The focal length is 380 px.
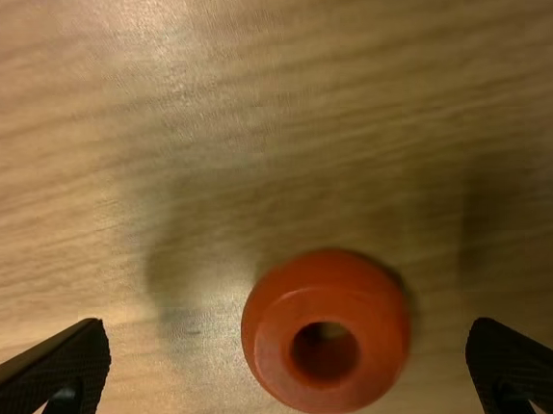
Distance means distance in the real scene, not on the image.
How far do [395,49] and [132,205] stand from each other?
0.262 ft

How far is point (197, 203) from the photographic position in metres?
0.104

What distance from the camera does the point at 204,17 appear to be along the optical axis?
3.62 inches

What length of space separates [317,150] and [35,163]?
78 mm

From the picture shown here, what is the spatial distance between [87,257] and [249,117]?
64 mm

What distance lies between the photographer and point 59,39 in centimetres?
9.6

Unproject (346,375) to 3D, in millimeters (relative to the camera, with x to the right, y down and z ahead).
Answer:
(18, 42, 93)

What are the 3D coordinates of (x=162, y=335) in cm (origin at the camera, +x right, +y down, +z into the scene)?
(-3.5, 4.0, 11.6)

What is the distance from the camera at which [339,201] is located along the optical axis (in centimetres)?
10.1

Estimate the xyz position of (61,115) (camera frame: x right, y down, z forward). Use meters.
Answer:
(-0.058, -0.025, 0.101)

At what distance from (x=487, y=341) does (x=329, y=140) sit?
57 mm

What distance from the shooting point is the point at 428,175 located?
9.7 centimetres

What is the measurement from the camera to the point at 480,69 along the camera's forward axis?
90 millimetres

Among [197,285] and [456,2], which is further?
[197,285]

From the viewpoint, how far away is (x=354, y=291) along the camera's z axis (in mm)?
87

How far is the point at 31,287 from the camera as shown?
0.380ft

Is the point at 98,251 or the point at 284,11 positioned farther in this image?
the point at 98,251

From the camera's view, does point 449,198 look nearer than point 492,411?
No

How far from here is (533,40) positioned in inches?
3.43

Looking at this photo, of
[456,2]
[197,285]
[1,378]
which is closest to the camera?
[1,378]

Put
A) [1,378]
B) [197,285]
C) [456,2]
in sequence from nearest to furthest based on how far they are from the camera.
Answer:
1. [1,378]
2. [456,2]
3. [197,285]

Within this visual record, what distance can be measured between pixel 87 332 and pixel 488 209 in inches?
3.94
